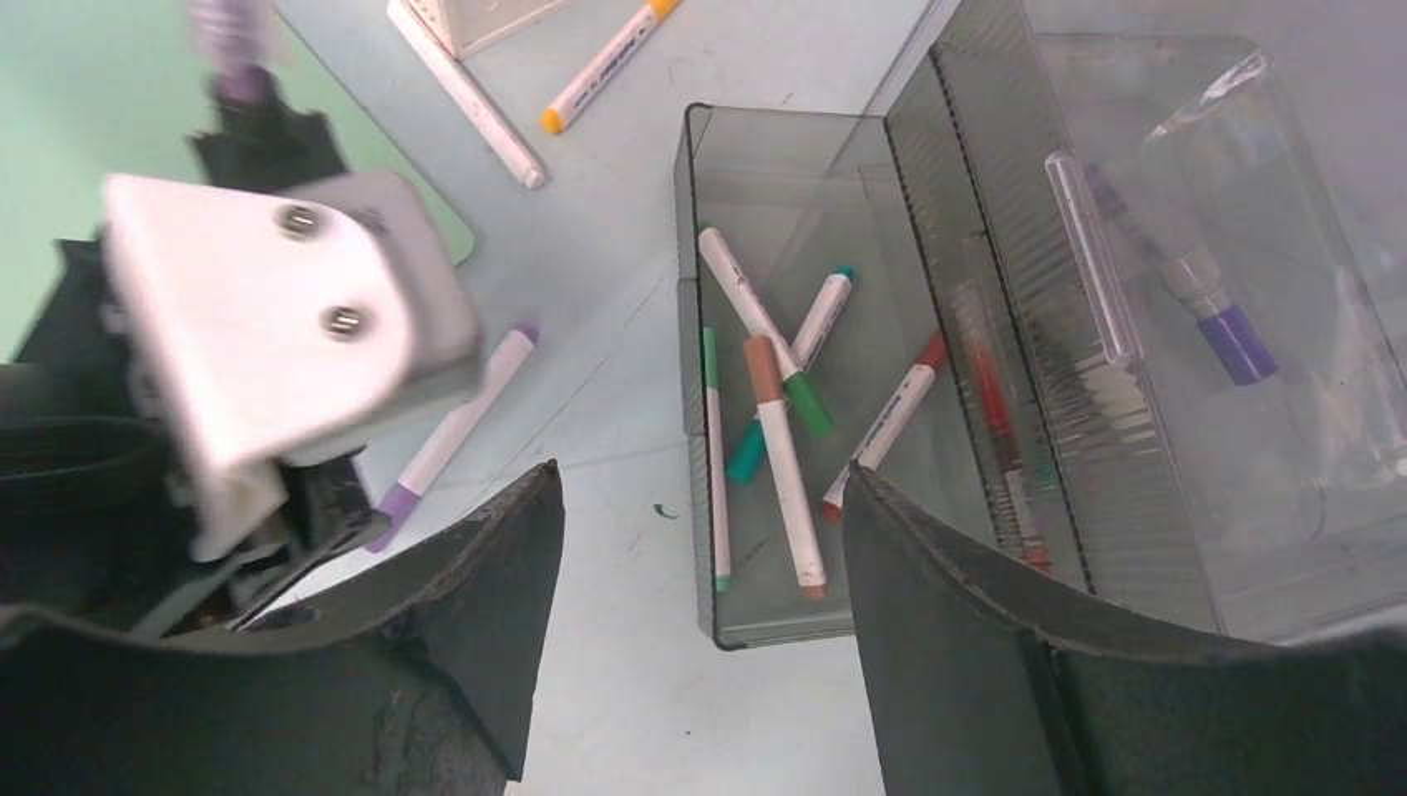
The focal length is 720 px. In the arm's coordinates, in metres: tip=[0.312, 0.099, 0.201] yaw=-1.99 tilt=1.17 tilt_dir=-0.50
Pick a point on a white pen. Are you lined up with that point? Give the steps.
White pen: at (467, 95)
Where the gripper would land if it went straight down: (632, 542)
Offset right in the image ≈ -0.089 m
Offset up in the image ≈ 0.218 m
Image right, in the arm's axes = (cos(yaw), sin(yaw)) = (cos(-1.99), sin(-1.99)) = (-0.407, -0.913)
Image up, in the arm's axes = (-sin(yaw), cos(yaw)) = (0.913, -0.407)
Move = offset right · image right + offset up · image up = -0.089 · (-0.407, -0.913) + 0.218 · (0.913, -0.407) = (0.235, -0.007) m
Target = tip + move = (0.312, 0.099) + (0.235, -0.007) = (0.547, 0.092) m
Distance to move = √(0.235² + (-0.007)²) = 0.235 m
Lined up (within 0.02 m)? 0.235 ≥ 0.02, so no
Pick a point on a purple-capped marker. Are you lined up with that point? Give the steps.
Purple-capped marker: at (442, 446)
Where the gripper would land if it went straight down: (632, 542)
Offset right in the image ≈ -0.087 m
Offset up in the image ≈ 0.041 m
Image right, in the arm's axes = (cos(yaw), sin(yaw)) = (cos(-1.99), sin(-1.99)) = (-0.407, -0.913)
Image up, in the arm's axes = (-sin(yaw), cos(yaw)) = (0.913, -0.407)
Move = offset right · image right + offset up · image up = -0.087 · (-0.407, -0.913) + 0.041 · (0.913, -0.407) = (0.073, 0.063) m
Target = tip + move = (0.312, 0.099) + (0.073, 0.063) = (0.385, 0.162) m
Distance to move = √(0.073² + 0.063²) = 0.096 m
Lined up (within 0.02 m)? 0.096 ≥ 0.02, so no
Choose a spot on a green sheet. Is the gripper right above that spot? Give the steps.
Green sheet: at (105, 103)
Where the gripper would land if it went straight down: (632, 542)
Offset right in the image ≈ -0.253 m
Offset up in the image ≈ 0.199 m
Image right, in the arm's axes = (cos(yaw), sin(yaw)) = (cos(-1.99), sin(-1.99)) = (-0.407, -0.913)
Image up, in the arm's axes = (-sin(yaw), cos(yaw)) = (0.913, -0.407)
Move = offset right · image right + offset up · image up = -0.253 · (-0.407, -0.913) + 0.199 · (0.913, -0.407) = (0.285, 0.150) m
Target = tip + move = (0.312, 0.099) + (0.285, 0.150) = (0.597, 0.249) m
Distance to move = √(0.285² + 0.150²) = 0.322 m
Lined up (within 0.02 m)? 0.322 ≥ 0.02, so no
